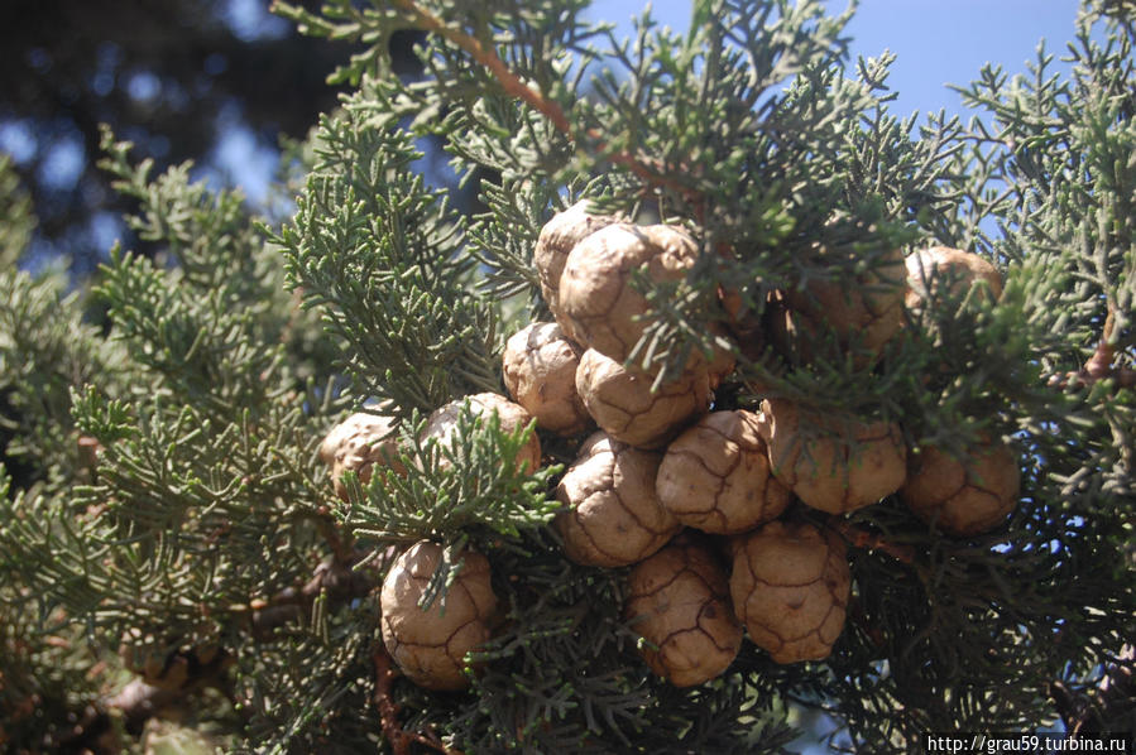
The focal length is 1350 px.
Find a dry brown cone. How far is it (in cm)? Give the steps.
Position in the image: (682, 614)
Edge pixels: (667, 546), (700, 683)
Span in the image = sqrt((700 - 667)**2 + (683 - 546)**2) = 141 px
True span ~ 3.1 cm
Distance = focal length * true span / span in the image = 1350 * 3.1 / 141 = 29.7 cm
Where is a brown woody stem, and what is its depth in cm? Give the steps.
Position in the image: (871, 540)
Edge pixels: (828, 522), (914, 558)
Span in the image = sqrt((914 - 828)**2 + (558 - 522)**2) = 93 px
True span ~ 2.1 cm
Distance = focal length * true span / span in the image = 1350 * 2.1 / 93 = 30.5 cm
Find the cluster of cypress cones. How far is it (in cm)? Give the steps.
Position in the image: (690, 460)
Edge pixels: (341, 495), (1003, 445)
Span in the image = sqrt((1003 - 341)**2 + (495 - 445)**2) = 664 px
True span ~ 14.1 cm
Distance = focal length * true span / span in the image = 1350 * 14.1 / 664 = 28.7 cm
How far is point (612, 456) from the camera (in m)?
0.30
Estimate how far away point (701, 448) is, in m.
0.28
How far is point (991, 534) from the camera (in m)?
0.29
